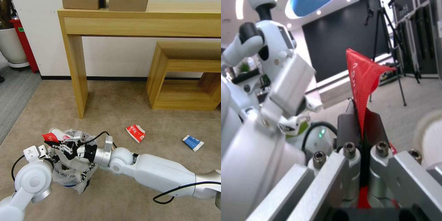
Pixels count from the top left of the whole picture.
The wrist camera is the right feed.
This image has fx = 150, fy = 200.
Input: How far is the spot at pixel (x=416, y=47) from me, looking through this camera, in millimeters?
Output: 1993mm
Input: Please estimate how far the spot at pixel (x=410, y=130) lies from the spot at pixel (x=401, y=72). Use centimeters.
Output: 192.6cm
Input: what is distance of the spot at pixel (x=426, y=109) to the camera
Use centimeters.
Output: 119.7cm
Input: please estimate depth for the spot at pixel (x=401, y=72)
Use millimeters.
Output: 2678mm
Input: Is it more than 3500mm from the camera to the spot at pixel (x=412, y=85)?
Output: no
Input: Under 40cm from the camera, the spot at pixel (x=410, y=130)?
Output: no
